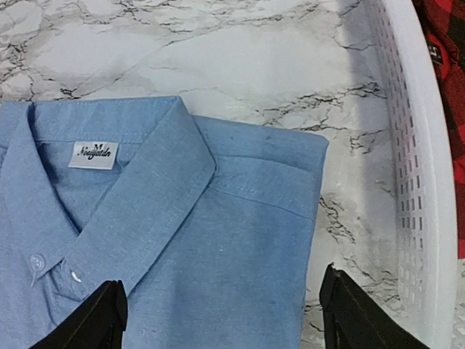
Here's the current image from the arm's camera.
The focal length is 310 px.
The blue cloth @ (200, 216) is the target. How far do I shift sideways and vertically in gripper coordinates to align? left 0.9cm / down 2.6cm
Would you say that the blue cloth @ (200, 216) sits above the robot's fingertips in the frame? yes
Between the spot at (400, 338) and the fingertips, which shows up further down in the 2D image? the spot at (400, 338)
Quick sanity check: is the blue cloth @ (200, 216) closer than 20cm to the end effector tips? yes
